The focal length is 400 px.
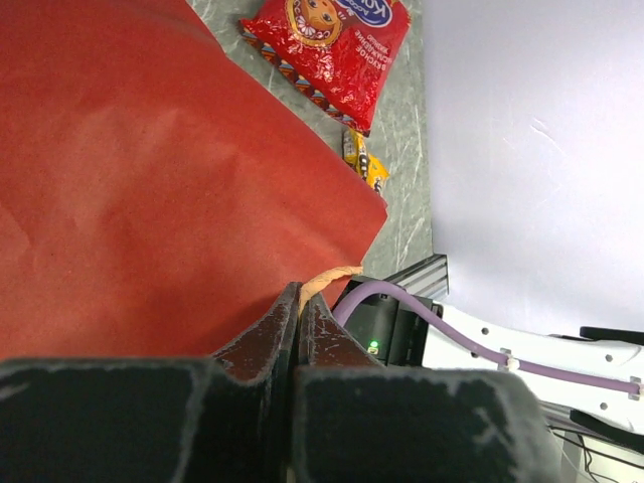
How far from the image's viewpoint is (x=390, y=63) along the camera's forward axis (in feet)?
1.682

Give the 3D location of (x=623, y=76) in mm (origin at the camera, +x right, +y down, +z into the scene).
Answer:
(477, -264, 615)

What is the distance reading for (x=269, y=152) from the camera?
187 mm

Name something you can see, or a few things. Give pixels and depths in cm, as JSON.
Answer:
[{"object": "bag", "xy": [152, 182], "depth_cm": 17.6}]

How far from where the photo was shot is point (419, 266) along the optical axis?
81.3cm

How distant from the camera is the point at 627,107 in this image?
621 mm

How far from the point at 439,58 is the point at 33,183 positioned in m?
0.810

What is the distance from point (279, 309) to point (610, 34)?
2.523 ft

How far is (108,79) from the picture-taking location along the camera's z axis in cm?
17.4

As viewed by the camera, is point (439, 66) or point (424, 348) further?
point (439, 66)

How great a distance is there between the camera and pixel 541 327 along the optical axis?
79.0 centimetres

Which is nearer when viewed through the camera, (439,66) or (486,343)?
(486,343)

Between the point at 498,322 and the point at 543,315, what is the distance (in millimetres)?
93

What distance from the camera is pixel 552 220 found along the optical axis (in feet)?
2.396

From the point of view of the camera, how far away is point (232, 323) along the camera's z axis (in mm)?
166

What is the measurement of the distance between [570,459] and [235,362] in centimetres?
94.3

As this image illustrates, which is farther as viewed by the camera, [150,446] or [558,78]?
[558,78]

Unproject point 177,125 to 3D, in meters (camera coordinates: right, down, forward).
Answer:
(-0.065, -0.054, 0.178)
